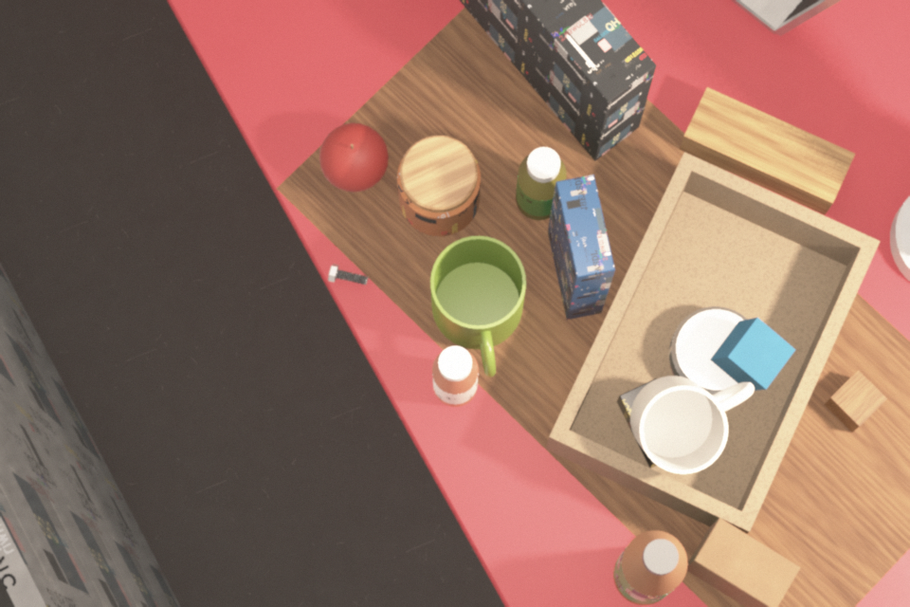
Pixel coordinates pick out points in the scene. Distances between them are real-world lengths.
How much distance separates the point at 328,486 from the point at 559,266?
0.76 meters

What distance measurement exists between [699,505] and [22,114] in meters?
1.24

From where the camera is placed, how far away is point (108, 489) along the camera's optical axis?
2484 mm

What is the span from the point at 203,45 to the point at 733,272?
1.859ft

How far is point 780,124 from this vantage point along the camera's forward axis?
2.00 metres

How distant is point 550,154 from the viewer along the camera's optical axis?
6.283ft

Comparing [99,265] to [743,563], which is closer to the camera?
[743,563]

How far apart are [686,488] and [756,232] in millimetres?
281

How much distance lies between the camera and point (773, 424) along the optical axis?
197.8cm

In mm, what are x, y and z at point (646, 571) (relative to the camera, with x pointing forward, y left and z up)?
(1802, -165, -231)

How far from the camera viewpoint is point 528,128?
2.05m

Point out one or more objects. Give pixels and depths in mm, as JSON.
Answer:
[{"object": "block", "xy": [753, 354], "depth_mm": 1906}, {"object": "bottle", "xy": [455, 377], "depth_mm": 1876}]

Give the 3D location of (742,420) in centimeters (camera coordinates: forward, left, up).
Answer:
(197.9, -27.3, -11.1)

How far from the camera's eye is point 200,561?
261.2cm

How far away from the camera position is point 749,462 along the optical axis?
1.97 metres

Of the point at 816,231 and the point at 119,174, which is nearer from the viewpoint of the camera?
the point at 816,231

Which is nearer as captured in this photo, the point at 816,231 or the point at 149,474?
the point at 816,231

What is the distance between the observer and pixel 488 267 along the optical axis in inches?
79.17
